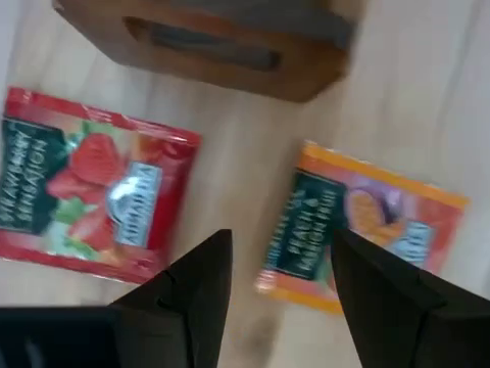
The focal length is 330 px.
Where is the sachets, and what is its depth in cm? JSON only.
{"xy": [89, 184], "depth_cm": 12.8}
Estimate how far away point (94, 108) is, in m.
0.128
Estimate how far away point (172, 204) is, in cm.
13.2
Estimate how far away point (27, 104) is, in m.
0.126
